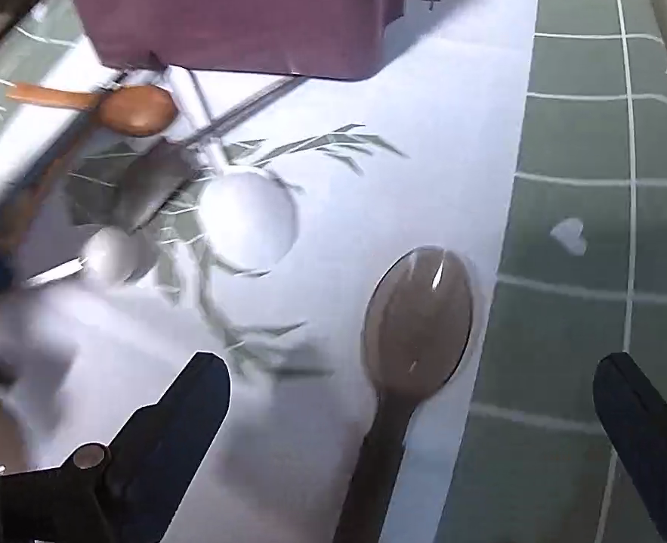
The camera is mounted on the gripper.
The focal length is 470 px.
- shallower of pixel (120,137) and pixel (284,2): pixel (284,2)
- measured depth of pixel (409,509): 0.12 m
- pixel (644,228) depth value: 0.14 m
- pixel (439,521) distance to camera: 0.12 m
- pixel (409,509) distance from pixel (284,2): 0.19 m
